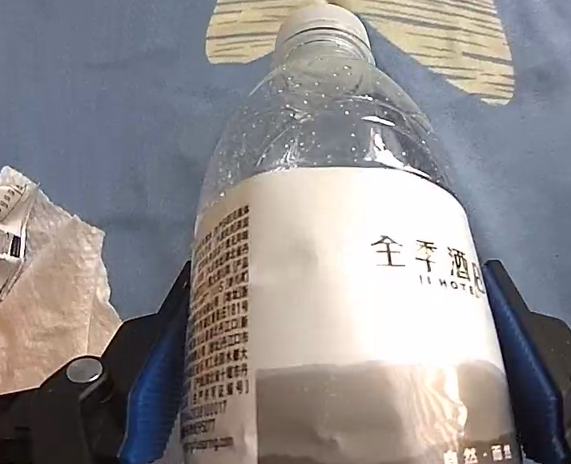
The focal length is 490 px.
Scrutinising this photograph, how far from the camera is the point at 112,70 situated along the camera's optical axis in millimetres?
218

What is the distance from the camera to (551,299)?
0.195 meters

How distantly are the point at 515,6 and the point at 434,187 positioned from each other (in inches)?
6.83

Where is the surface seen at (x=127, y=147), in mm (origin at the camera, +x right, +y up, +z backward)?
(-72, 36, -214)

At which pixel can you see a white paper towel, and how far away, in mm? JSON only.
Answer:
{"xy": [22, 313], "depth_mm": 197}

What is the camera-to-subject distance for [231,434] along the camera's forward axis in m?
0.075

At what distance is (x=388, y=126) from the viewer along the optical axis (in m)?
0.102

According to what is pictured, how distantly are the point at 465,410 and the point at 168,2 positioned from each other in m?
0.221

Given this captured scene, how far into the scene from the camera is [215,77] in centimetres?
21.4

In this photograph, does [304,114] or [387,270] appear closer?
[387,270]

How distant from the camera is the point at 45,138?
0.217 meters

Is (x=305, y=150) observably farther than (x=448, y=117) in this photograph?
No

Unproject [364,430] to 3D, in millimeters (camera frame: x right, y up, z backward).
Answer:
(11, -30, -69)

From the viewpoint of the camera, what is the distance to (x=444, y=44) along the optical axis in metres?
0.208

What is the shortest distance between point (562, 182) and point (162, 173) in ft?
0.593

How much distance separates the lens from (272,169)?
0.097 meters

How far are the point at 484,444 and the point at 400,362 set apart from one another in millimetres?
20

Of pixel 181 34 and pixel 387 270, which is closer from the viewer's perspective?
pixel 387 270
